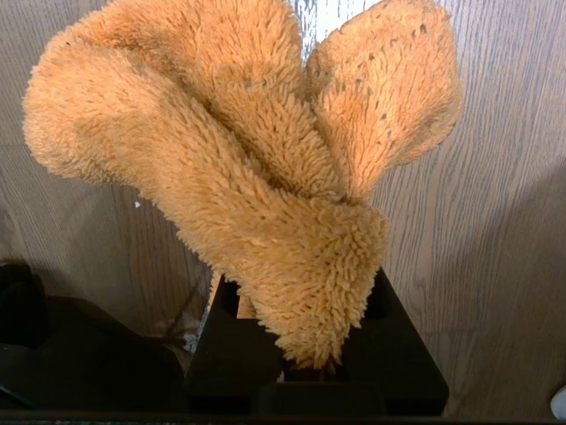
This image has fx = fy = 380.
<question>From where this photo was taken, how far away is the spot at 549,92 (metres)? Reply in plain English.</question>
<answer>From where the picture was taken, the spot at 549,92 is about 0.415 m away.</answer>
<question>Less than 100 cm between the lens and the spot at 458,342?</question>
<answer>yes</answer>
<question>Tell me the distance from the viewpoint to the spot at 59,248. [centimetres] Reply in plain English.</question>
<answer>Along the camera's viewing axis, the spot at 59,248 is 48.1 cm out.</answer>
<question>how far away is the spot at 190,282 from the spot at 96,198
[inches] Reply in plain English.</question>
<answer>The segment joining the spot at 96,198 and the spot at 190,282 has a length of 6.3 in.</answer>
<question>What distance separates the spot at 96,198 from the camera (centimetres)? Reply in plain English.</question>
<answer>Looking through the camera, the spot at 96,198 is about 45.2 cm away.</answer>
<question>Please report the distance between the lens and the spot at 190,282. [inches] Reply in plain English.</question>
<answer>The distance between the lens and the spot at 190,282 is 19.9 in.</answer>
